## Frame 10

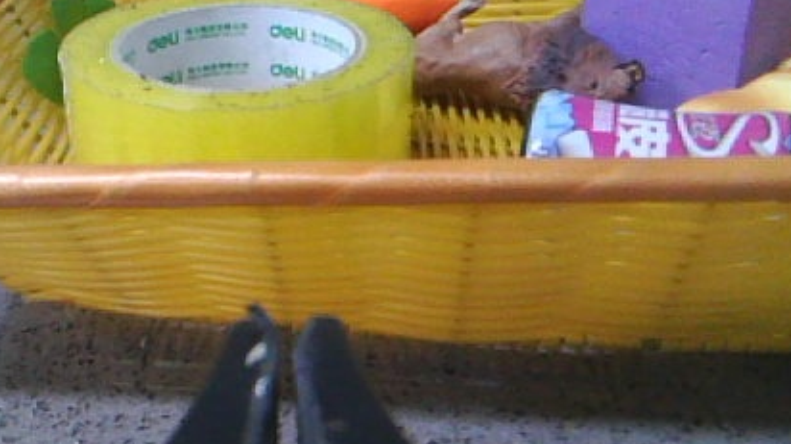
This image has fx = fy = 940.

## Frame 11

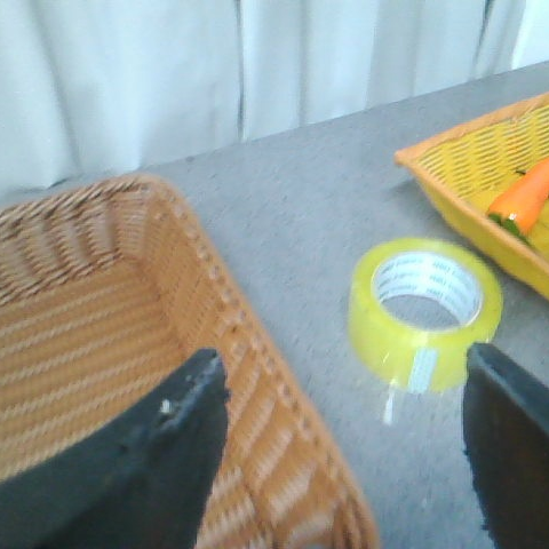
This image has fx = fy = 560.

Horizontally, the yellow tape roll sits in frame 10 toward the left.
